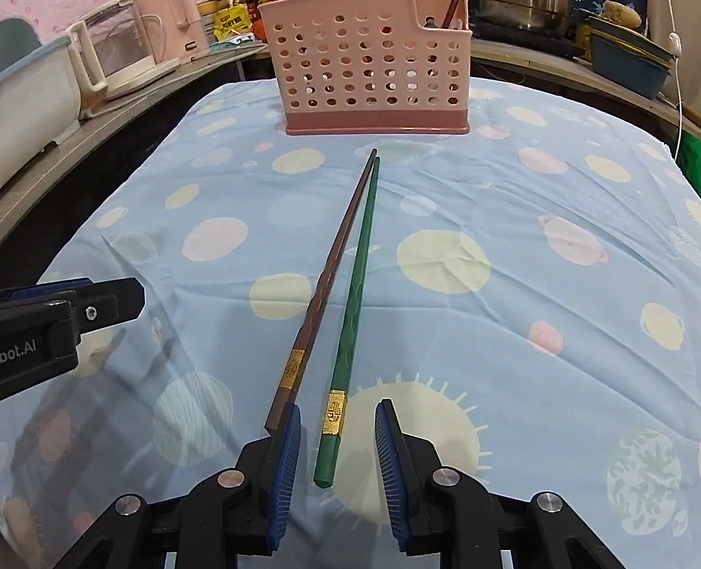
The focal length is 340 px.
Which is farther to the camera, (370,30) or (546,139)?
(546,139)

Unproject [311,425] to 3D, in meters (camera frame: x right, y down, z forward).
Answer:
(-0.016, 0.057, 0.133)

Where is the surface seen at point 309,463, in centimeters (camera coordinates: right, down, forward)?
(-1.6, 7.0, 12.2)

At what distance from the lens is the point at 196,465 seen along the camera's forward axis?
0.404ft

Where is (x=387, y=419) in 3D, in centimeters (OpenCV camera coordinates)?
(1.2, 4.2, 10.3)

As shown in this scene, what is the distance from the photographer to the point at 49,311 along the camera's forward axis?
0.201 feet

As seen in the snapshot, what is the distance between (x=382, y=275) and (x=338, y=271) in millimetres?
24

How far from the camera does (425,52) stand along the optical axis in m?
0.247

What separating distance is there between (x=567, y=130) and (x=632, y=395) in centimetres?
32.2

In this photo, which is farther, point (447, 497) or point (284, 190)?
point (284, 190)

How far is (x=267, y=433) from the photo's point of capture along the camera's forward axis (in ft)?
0.433

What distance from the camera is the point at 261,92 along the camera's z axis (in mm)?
469

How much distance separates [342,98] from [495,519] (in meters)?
0.329

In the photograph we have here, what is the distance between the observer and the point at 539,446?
115mm

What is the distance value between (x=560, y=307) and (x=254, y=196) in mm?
220

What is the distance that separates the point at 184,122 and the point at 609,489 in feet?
1.968

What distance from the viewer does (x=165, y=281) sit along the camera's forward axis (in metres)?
0.202

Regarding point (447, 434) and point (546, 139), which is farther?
point (546, 139)

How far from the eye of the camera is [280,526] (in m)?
0.067

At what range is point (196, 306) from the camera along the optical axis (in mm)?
184

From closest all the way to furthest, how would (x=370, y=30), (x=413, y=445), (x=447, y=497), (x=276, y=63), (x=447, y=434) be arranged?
1. (x=447, y=497)
2. (x=413, y=445)
3. (x=447, y=434)
4. (x=370, y=30)
5. (x=276, y=63)

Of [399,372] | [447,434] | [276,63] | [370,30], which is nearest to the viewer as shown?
[447,434]
